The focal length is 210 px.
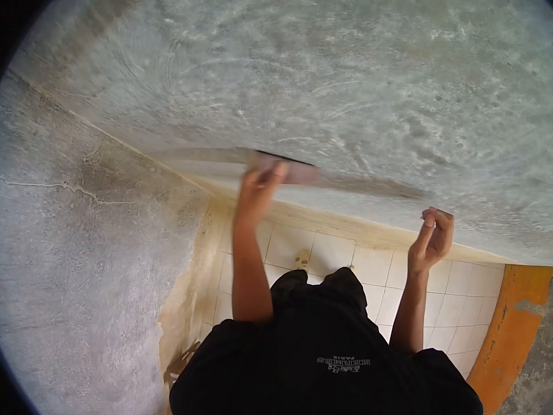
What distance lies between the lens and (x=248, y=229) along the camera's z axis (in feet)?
1.217

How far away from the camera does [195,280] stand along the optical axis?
129.2 cm

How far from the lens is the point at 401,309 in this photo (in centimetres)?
34.4

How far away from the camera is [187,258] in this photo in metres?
1.126

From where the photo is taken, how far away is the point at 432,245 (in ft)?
0.896

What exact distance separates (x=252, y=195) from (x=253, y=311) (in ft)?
0.780

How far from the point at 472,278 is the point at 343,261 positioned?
1.304 meters

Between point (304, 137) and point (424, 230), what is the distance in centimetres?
22.9

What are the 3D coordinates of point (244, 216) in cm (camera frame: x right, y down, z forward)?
(-5.6, 1.5, 36.3)

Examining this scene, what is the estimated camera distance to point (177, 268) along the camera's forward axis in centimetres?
102.6

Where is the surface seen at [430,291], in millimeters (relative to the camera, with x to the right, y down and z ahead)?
(1203, 662, 1254)

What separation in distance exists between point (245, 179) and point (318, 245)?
3.934 feet

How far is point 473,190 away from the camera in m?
0.203

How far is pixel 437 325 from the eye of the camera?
1.186 meters

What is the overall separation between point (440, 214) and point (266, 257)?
4.302 feet

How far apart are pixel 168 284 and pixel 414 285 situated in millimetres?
1079

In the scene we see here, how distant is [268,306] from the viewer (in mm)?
409

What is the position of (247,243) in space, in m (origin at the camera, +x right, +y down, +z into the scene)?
(-0.052, 0.064, 0.375)
